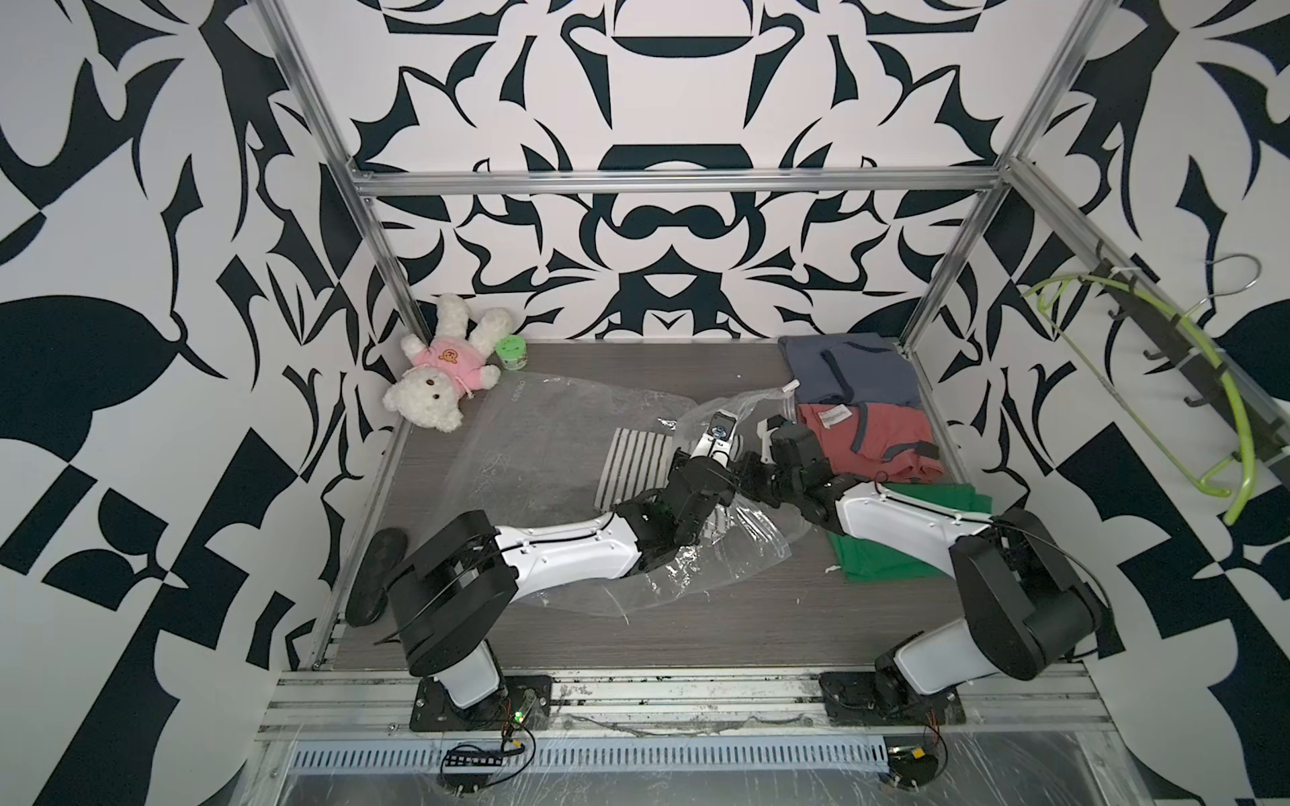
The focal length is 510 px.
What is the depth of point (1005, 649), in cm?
45.7
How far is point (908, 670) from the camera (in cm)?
64.0
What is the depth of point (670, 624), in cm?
83.1
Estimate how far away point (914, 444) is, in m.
1.019
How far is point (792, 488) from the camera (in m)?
0.723
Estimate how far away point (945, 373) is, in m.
1.140
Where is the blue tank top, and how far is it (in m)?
(842, 367), 1.149 m
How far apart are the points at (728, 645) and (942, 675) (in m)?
0.316
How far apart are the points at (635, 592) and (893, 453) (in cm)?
56.9
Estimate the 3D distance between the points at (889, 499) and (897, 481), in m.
0.421
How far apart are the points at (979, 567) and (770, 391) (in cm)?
53.6
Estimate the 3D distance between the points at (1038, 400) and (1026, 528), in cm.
51.4
